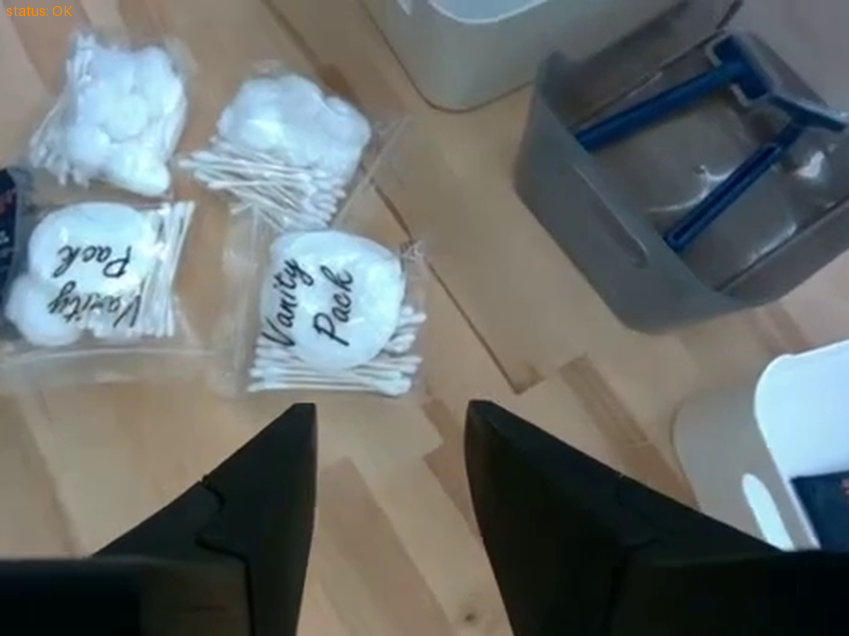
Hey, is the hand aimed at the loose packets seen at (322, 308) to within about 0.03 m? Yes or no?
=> No.
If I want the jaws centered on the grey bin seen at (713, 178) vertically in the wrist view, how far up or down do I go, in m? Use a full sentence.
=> In the gripper's frame, the grey bin seen at (713, 178) sits relative to its pointing line, up or down, at 0.019 m up.
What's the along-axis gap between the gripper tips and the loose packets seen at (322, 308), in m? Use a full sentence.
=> Measured along the approach axis, the fingertips are short of the loose packets seen at (322, 308) by 0.184 m.
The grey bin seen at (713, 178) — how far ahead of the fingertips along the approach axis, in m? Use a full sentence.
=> Along where the gripper points, the separation between its tips and the grey bin seen at (713, 178) is 0.244 m.
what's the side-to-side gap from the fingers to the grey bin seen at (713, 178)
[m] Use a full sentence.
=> To be in line with the grey bin seen at (713, 178), the fingertips should slide 0.190 m to the right.
